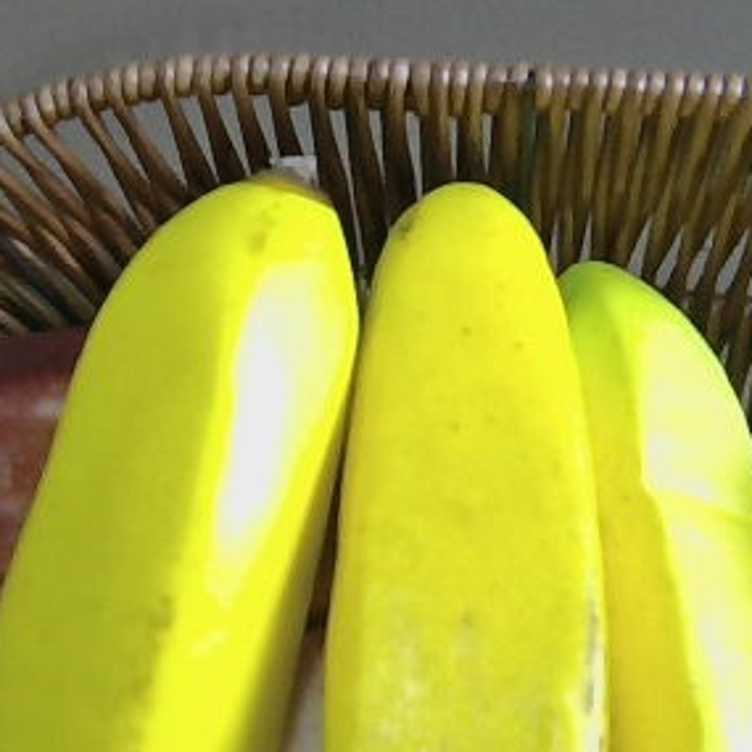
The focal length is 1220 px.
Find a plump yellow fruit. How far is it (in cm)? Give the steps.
Position in the image: (463, 637)
Edges: (332, 623), (604, 629)
Size in pixels = √((604 − 332)² + (629 − 623)²) = 272 px
Real size ≈ 3.6 cm
Distance from the camera = focal length × real size / size in pixels = 1220 × 3.6 / 272 = 16.1 cm
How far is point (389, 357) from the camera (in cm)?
17.5
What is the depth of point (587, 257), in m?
0.23
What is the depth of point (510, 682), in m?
0.15
